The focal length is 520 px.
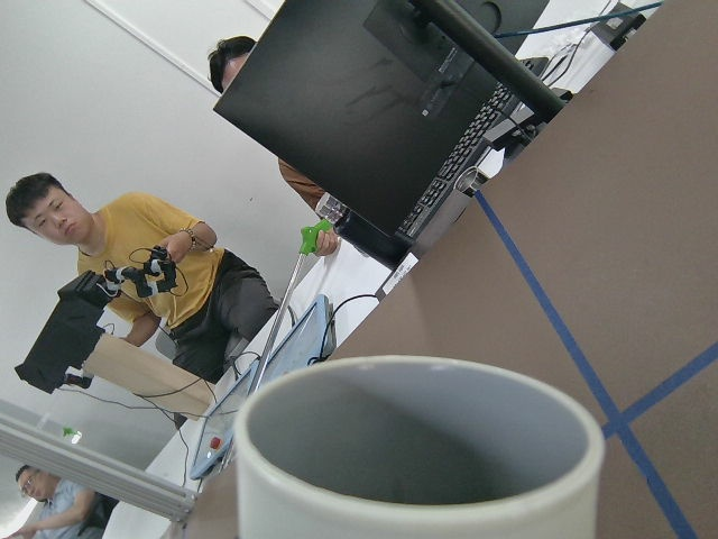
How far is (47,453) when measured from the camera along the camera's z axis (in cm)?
87.9

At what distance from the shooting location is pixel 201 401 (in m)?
1.689

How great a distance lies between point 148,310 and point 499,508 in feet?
7.128

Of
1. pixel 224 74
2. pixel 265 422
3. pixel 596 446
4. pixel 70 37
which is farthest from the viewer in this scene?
pixel 70 37

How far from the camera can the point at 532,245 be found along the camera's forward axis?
0.553 m

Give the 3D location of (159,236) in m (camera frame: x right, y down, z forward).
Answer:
(-0.776, -0.122, 2.007)

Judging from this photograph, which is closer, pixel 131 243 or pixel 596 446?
pixel 596 446

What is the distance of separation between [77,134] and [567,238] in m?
2.603

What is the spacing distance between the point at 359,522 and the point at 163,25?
2.644 meters

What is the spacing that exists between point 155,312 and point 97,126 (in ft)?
3.507

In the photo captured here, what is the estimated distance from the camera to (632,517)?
0.323 meters

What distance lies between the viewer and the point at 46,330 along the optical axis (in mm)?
1510

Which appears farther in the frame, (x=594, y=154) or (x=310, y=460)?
(x=594, y=154)

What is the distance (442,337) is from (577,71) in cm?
55.0

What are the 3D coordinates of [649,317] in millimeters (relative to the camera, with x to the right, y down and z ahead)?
(217, 37, 389)

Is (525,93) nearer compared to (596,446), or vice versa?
(596,446)

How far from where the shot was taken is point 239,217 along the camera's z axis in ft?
9.085

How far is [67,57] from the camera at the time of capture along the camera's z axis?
2.338 meters

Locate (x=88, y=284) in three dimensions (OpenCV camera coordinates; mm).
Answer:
(-785, 49, 1495)

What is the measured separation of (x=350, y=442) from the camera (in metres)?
0.155

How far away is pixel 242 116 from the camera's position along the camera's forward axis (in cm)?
68.6

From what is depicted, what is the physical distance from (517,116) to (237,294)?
4.214 feet

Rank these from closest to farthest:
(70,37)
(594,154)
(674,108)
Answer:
(674,108) → (594,154) → (70,37)
